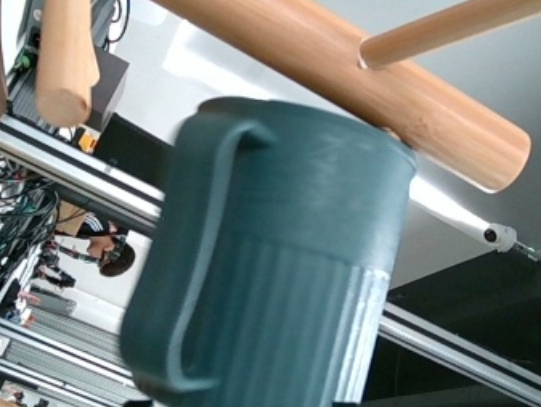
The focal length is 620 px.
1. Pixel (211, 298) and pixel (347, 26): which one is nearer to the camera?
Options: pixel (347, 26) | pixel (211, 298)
pixel (211, 298)
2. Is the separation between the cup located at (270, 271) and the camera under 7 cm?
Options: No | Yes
No
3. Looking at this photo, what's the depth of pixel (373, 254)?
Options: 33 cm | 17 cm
17 cm
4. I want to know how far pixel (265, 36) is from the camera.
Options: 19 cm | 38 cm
19 cm
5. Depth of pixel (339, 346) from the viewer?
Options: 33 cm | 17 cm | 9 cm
17 cm
